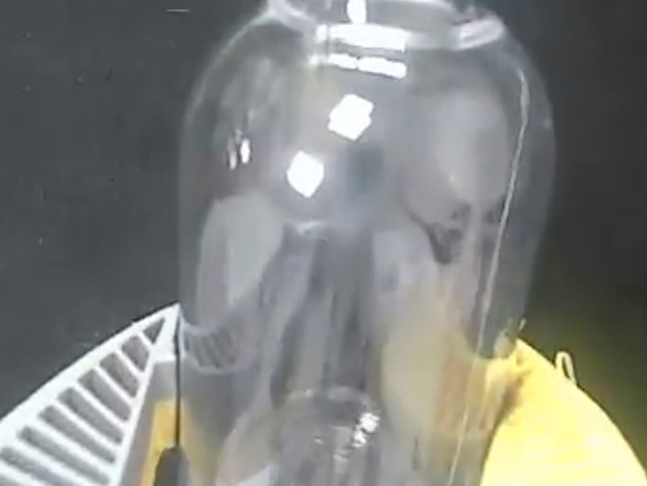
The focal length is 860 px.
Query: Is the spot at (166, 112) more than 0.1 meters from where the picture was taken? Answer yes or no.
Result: yes
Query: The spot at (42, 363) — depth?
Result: roughly 0.217 meters
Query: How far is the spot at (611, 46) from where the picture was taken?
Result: roughly 0.186 meters
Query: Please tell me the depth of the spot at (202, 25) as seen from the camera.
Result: roughly 0.198 meters
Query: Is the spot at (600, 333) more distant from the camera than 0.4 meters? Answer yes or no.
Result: no
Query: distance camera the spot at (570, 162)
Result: roughly 0.191 meters
